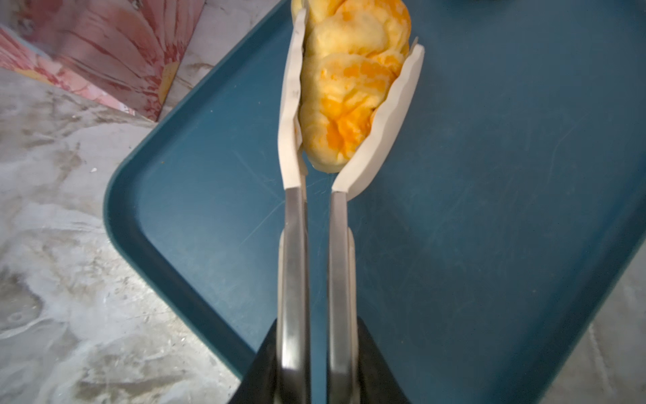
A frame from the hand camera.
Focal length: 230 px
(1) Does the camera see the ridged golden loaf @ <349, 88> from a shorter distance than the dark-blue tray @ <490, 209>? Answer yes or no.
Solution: yes
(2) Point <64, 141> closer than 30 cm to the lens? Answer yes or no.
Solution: yes
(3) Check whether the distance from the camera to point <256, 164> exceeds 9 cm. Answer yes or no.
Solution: yes
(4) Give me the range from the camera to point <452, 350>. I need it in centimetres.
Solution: 14.1 cm
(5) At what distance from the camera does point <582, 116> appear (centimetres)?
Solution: 16.0 cm
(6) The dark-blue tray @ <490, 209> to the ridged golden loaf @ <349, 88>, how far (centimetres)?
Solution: 12.2 cm
